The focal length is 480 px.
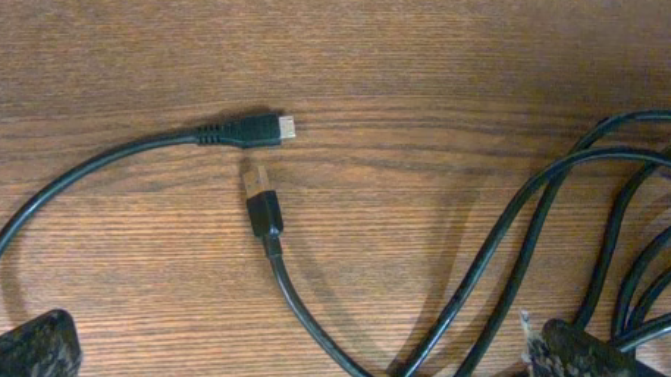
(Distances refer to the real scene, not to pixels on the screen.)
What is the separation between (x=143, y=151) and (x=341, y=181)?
0.09 meters

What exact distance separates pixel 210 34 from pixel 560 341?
197mm

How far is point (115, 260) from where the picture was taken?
207mm

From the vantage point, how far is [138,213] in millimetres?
211

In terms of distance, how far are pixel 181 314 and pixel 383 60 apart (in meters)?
0.15

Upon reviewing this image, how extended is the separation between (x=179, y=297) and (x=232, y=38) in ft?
0.40

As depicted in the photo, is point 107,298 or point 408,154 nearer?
point 107,298

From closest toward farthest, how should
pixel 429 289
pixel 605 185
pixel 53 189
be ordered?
pixel 53 189
pixel 429 289
pixel 605 185

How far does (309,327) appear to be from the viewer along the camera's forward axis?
0.21 metres

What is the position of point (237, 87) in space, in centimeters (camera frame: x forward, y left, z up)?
(22.4, 4.7, 4.8)

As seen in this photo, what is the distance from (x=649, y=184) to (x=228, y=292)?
222 millimetres

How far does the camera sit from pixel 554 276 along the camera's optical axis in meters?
0.24

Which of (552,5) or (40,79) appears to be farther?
(552,5)

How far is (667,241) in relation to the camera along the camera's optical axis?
24.4 centimetres

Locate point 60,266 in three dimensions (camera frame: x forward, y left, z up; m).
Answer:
(0.203, 0.119, -0.034)

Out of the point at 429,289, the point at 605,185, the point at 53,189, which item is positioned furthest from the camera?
the point at 605,185

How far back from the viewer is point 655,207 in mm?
253

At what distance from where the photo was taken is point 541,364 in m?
0.10

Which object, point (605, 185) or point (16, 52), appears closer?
point (16, 52)

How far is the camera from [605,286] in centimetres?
24.4

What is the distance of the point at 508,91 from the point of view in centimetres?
24.7

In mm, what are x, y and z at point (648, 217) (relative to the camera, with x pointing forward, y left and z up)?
(252, -161, -15)

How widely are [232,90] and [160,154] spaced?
4.5 cm
